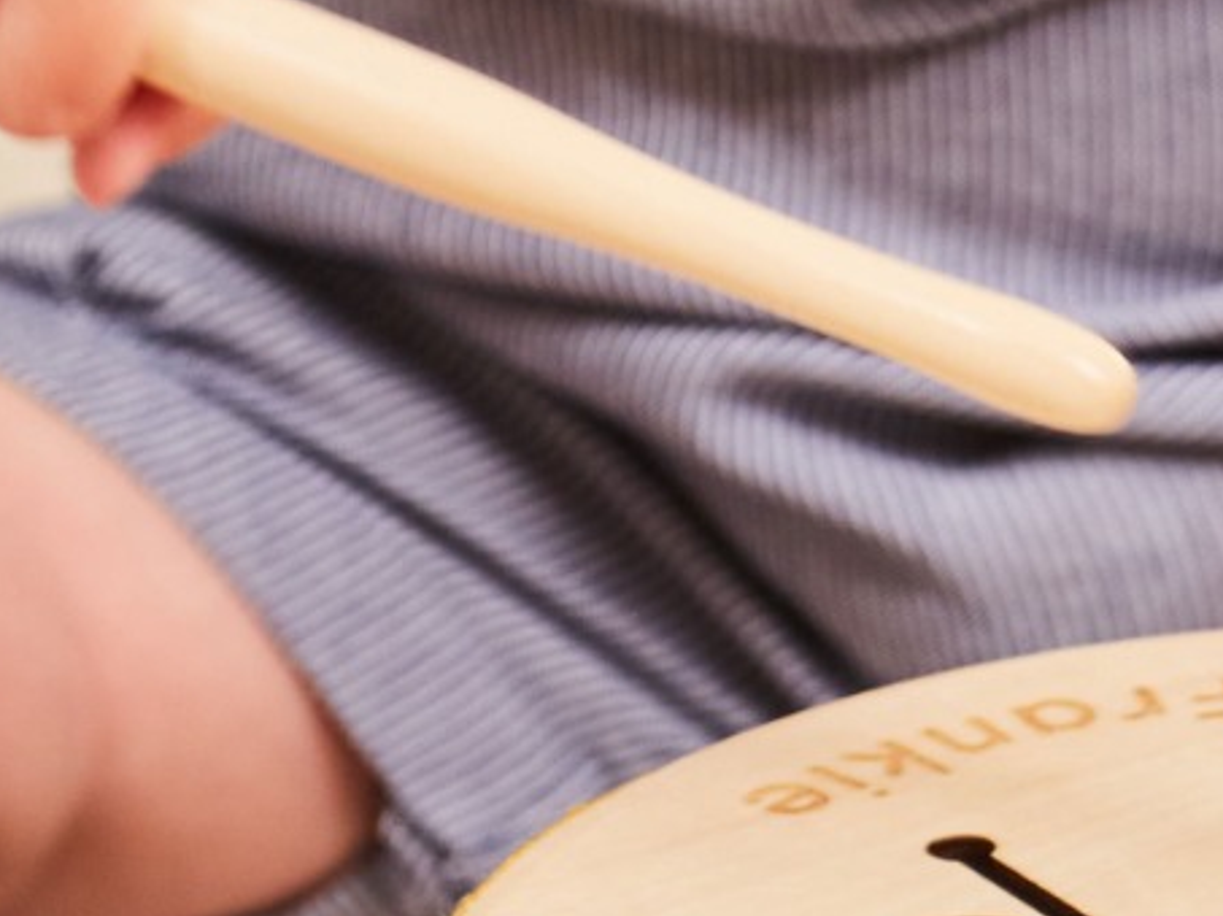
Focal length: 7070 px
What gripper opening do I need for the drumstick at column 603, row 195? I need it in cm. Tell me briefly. Measured across, the drumstick at column 603, row 195 comes to 1.2 cm.
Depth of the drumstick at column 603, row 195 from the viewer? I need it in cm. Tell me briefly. The distance from the camera to the drumstick at column 603, row 195 is 77.7 cm.
